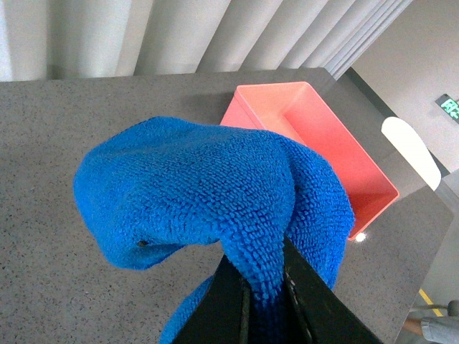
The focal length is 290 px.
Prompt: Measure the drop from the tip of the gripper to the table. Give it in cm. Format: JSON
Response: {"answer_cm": 28.8}

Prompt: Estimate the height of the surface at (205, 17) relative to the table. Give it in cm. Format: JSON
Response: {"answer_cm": 14.6}

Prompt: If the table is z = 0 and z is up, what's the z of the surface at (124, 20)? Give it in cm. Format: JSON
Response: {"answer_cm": 13.4}

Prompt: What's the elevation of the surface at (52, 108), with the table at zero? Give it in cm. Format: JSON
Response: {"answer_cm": 0.0}

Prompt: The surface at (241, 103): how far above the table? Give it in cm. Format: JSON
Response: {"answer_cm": 9.3}

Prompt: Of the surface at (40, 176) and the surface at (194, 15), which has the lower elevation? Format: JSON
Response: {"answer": "surface at (40, 176)"}

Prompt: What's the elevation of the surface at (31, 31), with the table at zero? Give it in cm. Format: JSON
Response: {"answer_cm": 9.0}

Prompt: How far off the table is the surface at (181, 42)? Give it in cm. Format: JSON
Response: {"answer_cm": 8.3}

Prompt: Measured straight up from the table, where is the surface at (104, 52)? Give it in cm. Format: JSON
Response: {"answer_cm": 6.0}

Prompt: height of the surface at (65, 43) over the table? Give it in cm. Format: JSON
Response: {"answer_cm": 4.6}

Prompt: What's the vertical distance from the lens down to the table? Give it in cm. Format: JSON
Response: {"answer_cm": 36.7}

